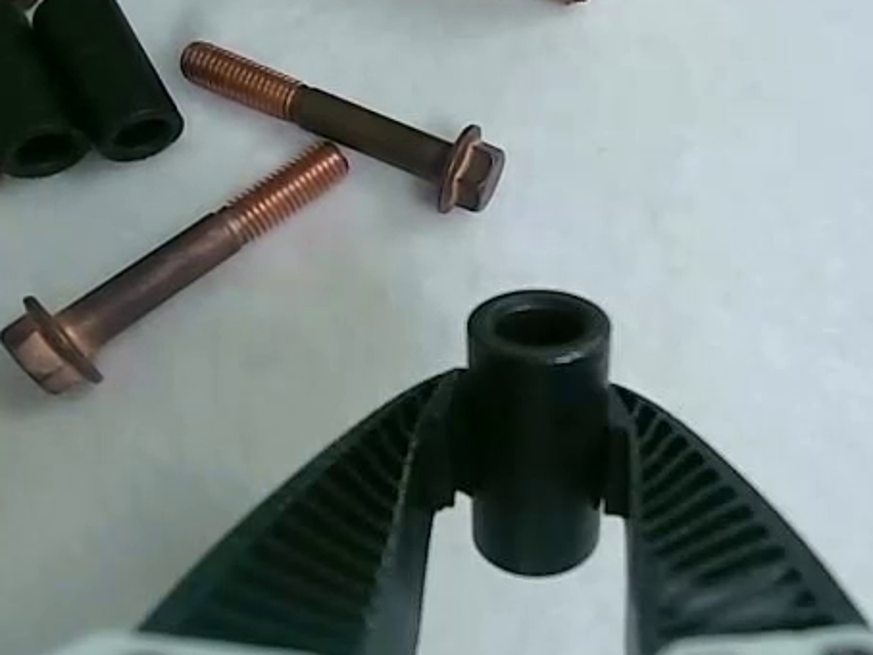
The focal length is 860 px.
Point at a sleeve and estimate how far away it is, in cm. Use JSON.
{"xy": [537, 396], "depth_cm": 11.8}
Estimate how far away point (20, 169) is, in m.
0.179
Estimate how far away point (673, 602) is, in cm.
8.7
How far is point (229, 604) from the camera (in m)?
0.086
